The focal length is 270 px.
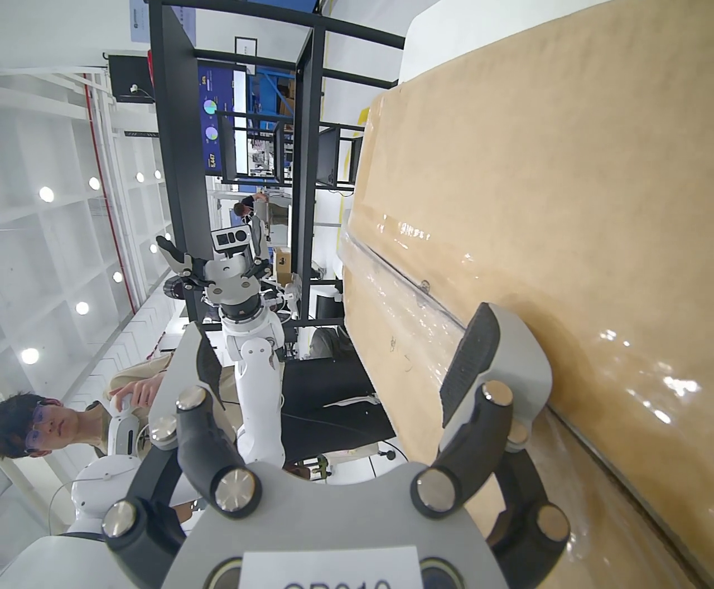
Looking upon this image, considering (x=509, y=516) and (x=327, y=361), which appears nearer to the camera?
(x=509, y=516)

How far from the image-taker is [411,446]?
0.624ft

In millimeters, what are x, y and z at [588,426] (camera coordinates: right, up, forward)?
(67, -38, 76)

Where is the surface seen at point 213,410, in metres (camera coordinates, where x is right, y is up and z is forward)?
(-0.040, -0.032, 0.073)

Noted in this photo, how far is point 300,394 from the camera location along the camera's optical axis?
2.931ft

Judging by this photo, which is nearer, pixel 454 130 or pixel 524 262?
pixel 524 262

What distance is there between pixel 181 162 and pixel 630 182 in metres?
0.823

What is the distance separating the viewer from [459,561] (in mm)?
46

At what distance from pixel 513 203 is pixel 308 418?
3.034 feet

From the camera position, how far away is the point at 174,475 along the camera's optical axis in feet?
0.221

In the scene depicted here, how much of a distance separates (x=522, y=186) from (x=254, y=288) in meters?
0.359

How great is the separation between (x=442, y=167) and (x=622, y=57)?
0.246 feet

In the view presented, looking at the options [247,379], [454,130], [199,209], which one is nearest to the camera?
[454,130]

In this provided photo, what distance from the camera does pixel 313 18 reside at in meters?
0.503

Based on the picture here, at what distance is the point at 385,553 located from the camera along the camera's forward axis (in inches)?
1.84

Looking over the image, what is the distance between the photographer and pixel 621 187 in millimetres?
71

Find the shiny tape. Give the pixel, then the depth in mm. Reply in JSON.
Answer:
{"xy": [402, 313], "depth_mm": 184}

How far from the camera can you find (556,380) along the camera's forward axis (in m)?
0.085
